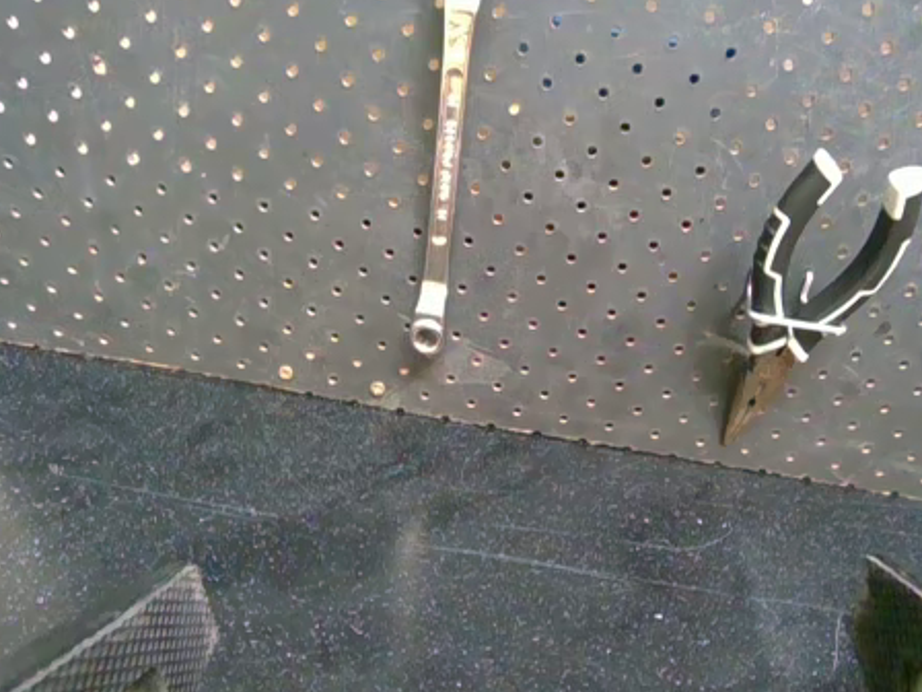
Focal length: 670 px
How far is the wrench seen at (449, 171) from my fingertips? In inches, please. Return JSON.
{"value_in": 9.8}
